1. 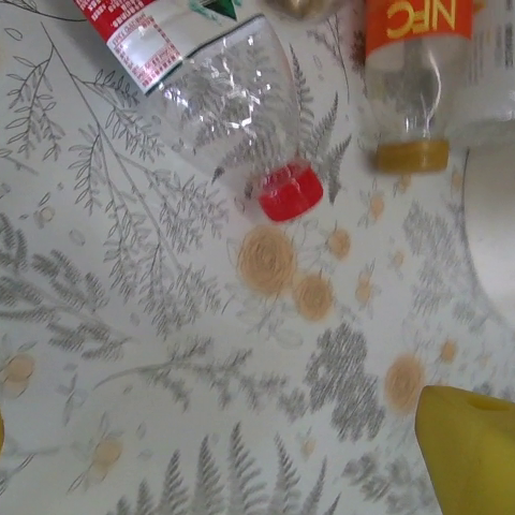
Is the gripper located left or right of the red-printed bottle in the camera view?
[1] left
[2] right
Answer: [1]
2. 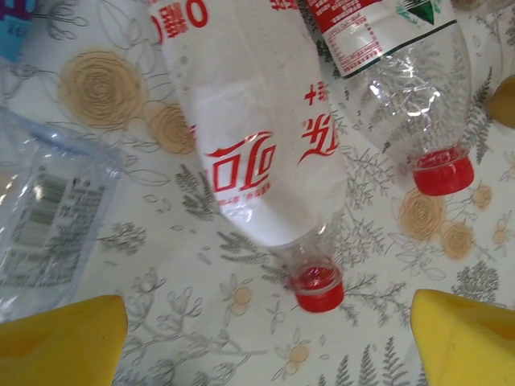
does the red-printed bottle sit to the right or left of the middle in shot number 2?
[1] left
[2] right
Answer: [2]
